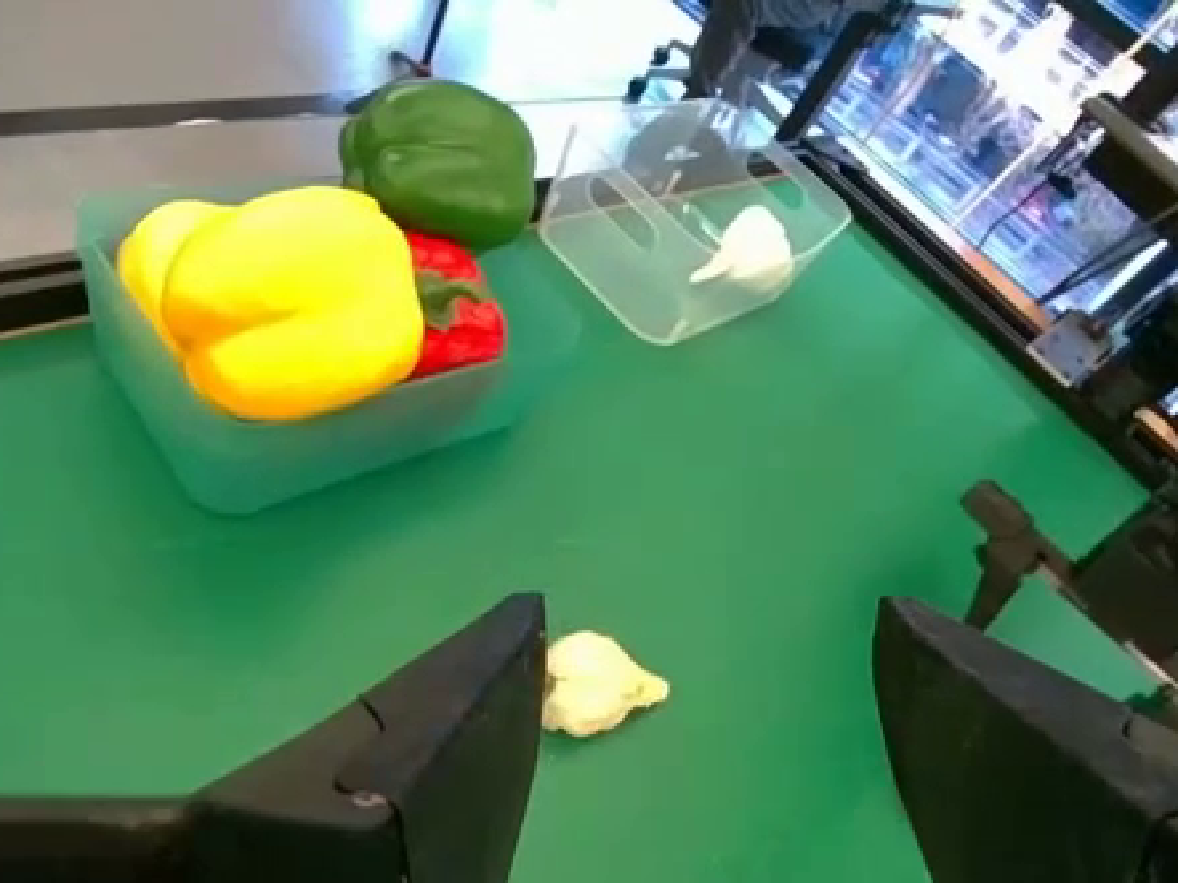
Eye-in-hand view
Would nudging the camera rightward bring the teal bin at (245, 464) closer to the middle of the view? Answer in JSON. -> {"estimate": "no"}
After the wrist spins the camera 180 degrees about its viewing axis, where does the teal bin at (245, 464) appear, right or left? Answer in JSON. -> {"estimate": "right"}
